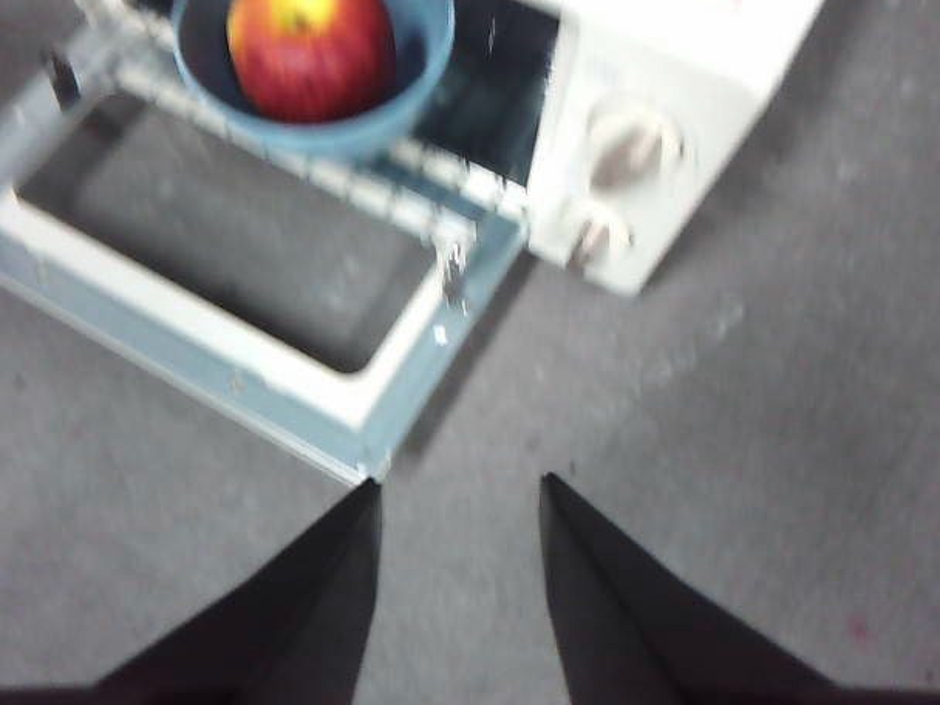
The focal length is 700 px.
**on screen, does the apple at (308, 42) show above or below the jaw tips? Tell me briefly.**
In the frame, the apple at (308, 42) is above the jaw tips.

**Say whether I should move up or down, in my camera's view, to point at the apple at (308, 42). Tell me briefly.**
In image space, the end effector points at the apple at (308, 42) after moving up.

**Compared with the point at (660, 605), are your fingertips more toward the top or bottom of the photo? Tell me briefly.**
The fingertips are closer to the top edge than the point at (660, 605).

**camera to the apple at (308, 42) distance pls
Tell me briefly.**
The depth of the apple at (308, 42) is 29.5 cm.

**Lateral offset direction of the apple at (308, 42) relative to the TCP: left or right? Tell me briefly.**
The apple at (308, 42) is positioned to the gripper's left.

